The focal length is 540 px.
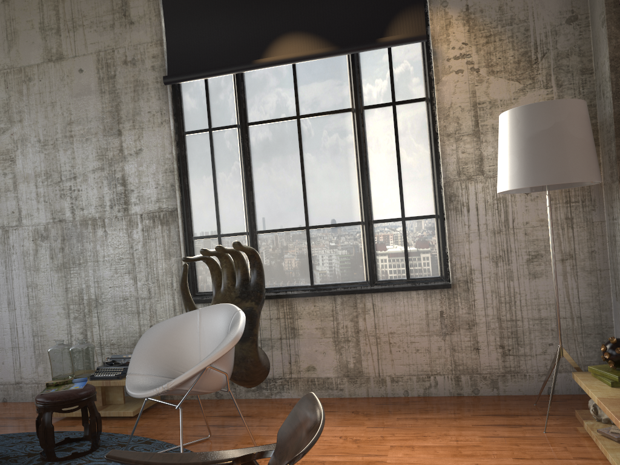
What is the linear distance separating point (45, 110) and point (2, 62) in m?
0.75

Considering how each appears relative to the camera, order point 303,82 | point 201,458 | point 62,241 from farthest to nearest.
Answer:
point 62,241 → point 303,82 → point 201,458

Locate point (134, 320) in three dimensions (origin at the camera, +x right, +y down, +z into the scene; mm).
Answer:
(-1758, 707, 5363)

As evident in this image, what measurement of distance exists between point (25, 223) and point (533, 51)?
16.9 ft

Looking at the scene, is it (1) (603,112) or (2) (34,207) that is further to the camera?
(2) (34,207)

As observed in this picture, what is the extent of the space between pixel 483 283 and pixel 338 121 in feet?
6.36

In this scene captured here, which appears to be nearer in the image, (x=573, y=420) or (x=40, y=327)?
(x=573, y=420)

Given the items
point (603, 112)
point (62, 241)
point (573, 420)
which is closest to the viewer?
point (573, 420)

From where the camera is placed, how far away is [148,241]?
5.30 m

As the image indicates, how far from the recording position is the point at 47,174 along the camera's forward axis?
556cm

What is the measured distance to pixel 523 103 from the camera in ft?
14.6

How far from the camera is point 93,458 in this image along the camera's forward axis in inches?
152

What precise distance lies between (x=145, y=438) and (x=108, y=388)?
3.36 ft

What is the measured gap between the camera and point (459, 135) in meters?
4.58

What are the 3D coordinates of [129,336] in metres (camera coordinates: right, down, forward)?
(-1.81, 0.87, 5.38)

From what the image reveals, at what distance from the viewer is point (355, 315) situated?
4.83m

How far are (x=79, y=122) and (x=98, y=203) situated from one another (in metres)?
0.86

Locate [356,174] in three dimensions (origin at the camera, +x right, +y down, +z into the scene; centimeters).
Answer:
(42, -69, 490)

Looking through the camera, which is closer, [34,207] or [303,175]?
[303,175]

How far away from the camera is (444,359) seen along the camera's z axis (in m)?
4.66

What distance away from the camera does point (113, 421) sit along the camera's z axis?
4.75 meters

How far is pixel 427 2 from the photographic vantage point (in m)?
4.68

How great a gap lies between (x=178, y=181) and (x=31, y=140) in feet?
5.60
